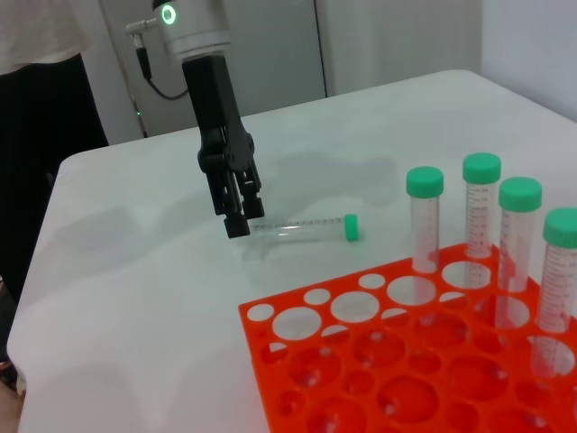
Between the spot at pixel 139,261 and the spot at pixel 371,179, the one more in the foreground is the spot at pixel 139,261.
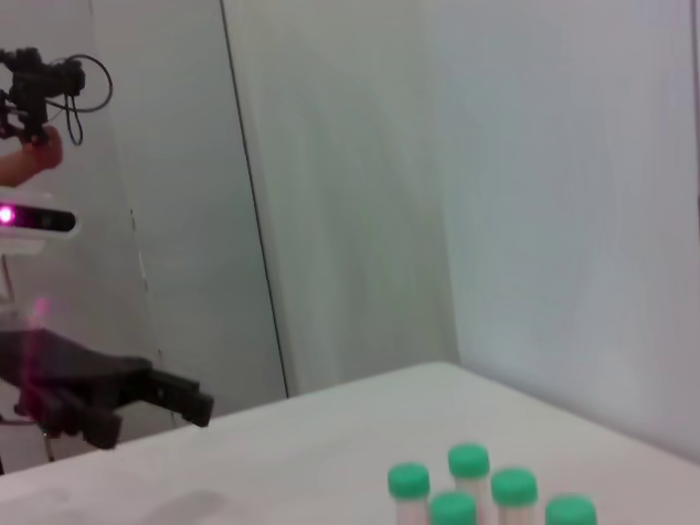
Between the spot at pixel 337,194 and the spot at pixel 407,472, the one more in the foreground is the spot at pixel 407,472.
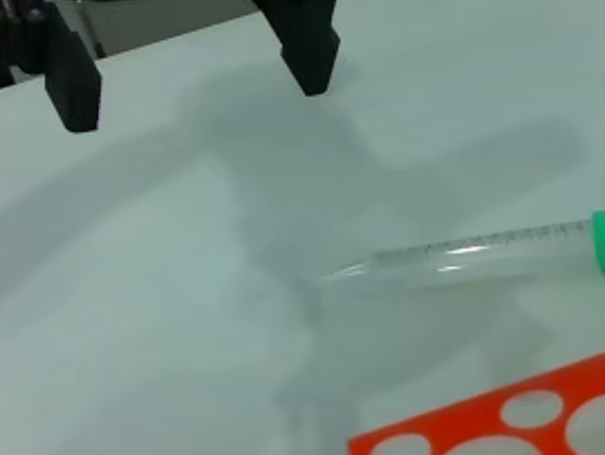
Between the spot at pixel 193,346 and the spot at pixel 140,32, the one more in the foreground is the spot at pixel 193,346.
